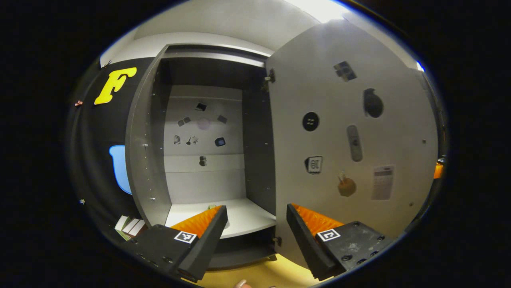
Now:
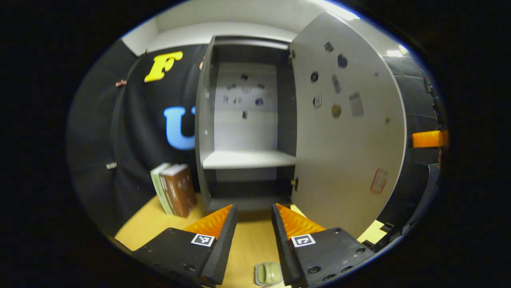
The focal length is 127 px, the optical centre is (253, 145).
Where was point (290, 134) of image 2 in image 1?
[266, 189]
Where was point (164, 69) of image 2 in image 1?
[114, 88]
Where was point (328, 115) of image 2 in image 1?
[335, 186]
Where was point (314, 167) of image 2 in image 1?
hidden
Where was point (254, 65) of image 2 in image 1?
[214, 90]
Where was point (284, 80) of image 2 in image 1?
[253, 112]
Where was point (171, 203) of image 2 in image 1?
out of view
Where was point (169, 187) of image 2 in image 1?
hidden
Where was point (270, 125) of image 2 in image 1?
[235, 170]
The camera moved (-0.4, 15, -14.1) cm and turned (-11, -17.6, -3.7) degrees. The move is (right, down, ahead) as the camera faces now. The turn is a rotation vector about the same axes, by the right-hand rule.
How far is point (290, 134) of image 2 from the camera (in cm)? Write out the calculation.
In image 1: (266, 189)
Lens distortion: too large to triangulate
Estimated depth ≈ 54.3 cm
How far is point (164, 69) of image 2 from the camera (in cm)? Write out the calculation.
In image 1: (114, 88)
Lens distortion: too large to triangulate
Estimated depth ≈ 63.2 cm
